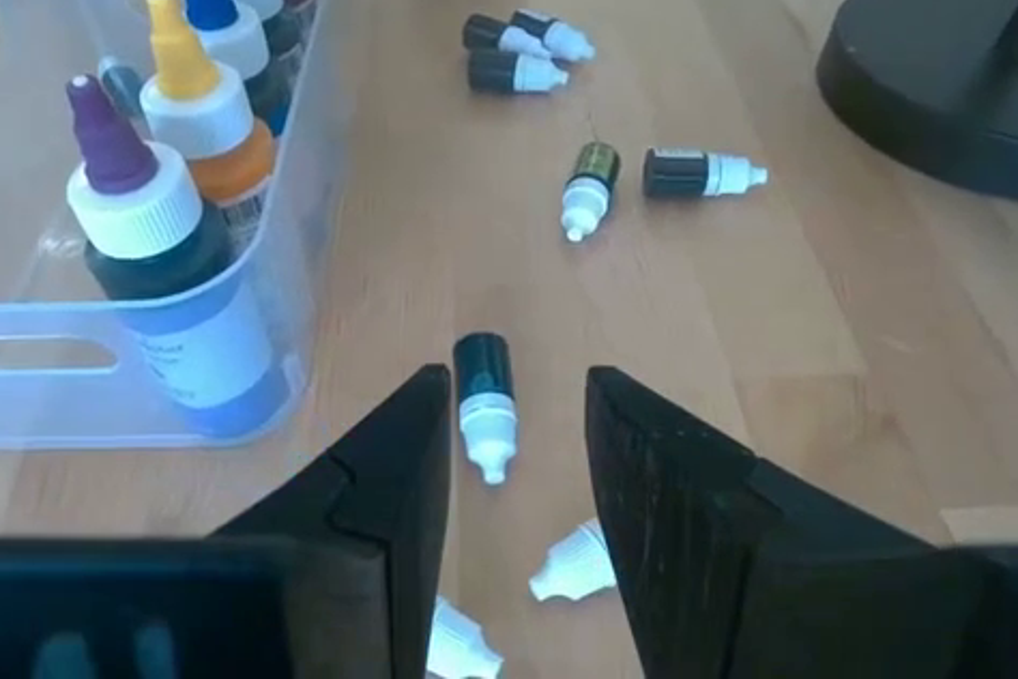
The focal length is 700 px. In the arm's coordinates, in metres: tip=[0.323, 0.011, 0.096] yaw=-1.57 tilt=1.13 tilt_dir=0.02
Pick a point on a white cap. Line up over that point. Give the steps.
White cap: pixel (576, 574)
Going straight down, the gripper lands at: (516, 639)
Gap right in the picture ≈ 0.016 m
Gap up in the picture ≈ 0.012 m
Picture right, in the arm's axes = (cos(yaw), sin(yaw)) = (cos(-1.57), sin(-1.57)) = (0.001, -1.000)
Picture up, in the arm's axes = (-sin(yaw), cos(yaw)) = (1.000, 0.001)
Move = gap right × picture right + gap up × picture up = 0.016 × (0.001, -1.000) + 0.012 × (1.000, 0.001) = (0.012, -0.016) m
New position = tip + move = (0.323, 0.011) + (0.012, -0.016) = (0.335, -0.005) m
Length of the move = √(0.012² + (-0.016)²) = 0.02000 m
Lined up before the move (within 0.02 m)? 0.02000 ≥ 0.02, so no
